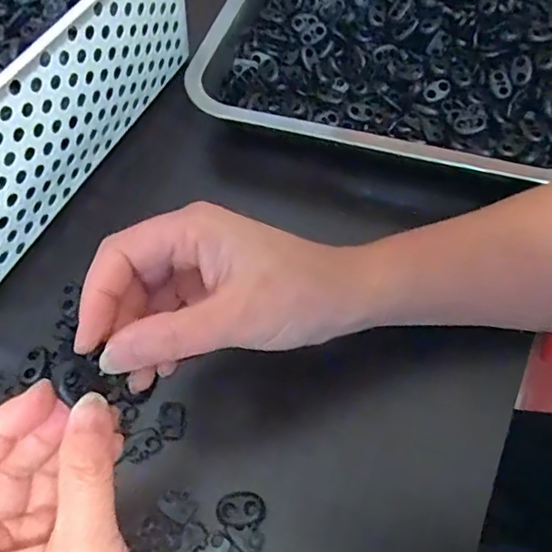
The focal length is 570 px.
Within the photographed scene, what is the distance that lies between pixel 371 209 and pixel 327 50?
126 millimetres

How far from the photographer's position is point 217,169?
42.2 centimetres

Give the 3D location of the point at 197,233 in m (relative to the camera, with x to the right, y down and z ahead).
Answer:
(-0.032, -0.018, 0.235)

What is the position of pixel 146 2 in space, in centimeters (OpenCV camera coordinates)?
(-8.0, -17.3, 35.8)

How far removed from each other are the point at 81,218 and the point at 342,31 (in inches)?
9.19

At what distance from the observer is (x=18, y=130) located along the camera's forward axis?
30.3 cm

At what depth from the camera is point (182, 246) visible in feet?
0.769

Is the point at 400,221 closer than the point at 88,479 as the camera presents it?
No

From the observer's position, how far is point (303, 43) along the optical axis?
1.372ft

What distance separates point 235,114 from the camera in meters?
0.361

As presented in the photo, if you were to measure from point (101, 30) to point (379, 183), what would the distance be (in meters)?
0.193

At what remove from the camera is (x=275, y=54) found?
412 millimetres

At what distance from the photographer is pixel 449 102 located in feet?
1.256

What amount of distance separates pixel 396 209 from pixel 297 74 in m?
0.120

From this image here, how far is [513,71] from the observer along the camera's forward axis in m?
0.381

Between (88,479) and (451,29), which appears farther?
(451,29)

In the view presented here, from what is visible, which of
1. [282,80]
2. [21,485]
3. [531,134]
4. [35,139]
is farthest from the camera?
[282,80]

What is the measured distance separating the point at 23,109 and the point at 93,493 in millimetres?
202

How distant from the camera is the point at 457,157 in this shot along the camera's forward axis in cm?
33.1

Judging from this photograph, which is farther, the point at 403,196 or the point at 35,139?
the point at 403,196

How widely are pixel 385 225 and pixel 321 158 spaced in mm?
68

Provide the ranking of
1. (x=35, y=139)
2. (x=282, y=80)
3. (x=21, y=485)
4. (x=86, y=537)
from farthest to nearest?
(x=282, y=80) > (x=35, y=139) > (x=21, y=485) > (x=86, y=537)

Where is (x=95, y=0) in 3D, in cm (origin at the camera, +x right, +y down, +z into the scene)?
(-9.9, -15.4, 31.8)
